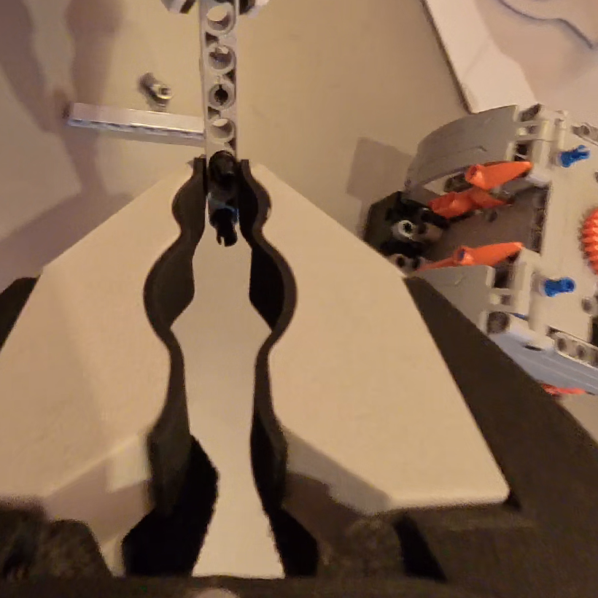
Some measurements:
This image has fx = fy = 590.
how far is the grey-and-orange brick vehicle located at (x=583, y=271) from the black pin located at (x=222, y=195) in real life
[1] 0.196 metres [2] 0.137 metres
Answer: 2
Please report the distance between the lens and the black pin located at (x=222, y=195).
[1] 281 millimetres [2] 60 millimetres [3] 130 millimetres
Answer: 3
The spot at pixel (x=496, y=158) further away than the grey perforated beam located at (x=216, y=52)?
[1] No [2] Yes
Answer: 2
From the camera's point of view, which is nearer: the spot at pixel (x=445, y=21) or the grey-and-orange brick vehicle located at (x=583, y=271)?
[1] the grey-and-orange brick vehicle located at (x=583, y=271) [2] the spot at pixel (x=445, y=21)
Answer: 1
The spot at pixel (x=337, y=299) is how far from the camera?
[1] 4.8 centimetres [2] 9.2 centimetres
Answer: 2
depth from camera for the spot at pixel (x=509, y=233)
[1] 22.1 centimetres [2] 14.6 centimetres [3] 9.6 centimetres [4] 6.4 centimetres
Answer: 1
